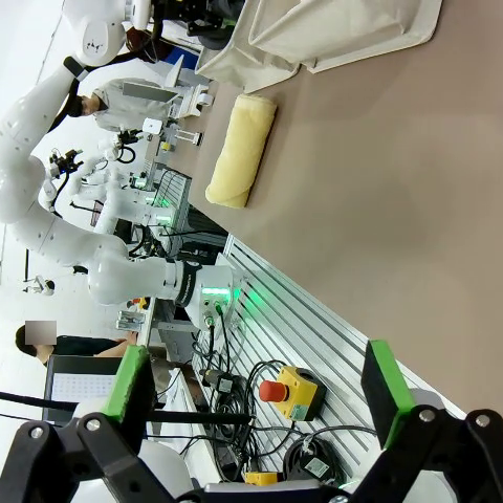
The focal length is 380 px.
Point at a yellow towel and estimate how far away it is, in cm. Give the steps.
Position in the image: (252, 117)
Edge pixels: (223, 204), (259, 96)
Apparent span = √((259 − 223)² + (204 − 96)²) = 114 px
Actual span ≈ 20.6 cm
Distance from the camera = focal length × actual span ÷ apparent span = 380 × 20.6 ÷ 114 = 68.7 cm
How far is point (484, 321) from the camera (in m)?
0.26
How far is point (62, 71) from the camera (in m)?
0.64
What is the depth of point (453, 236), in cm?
29.8
